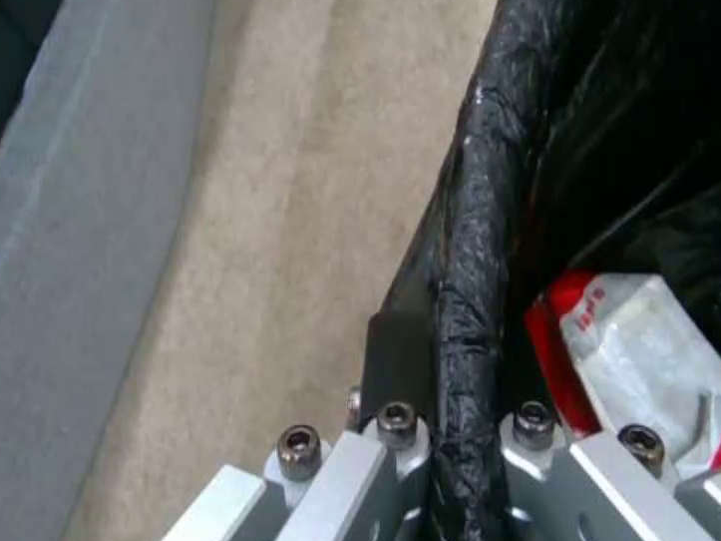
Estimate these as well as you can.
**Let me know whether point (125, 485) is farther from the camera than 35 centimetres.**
Yes

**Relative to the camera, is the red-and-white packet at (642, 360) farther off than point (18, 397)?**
No

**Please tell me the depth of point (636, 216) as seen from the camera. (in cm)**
It's 23.6 centimetres away.

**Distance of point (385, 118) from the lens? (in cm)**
Estimated at 57.9 centimetres.

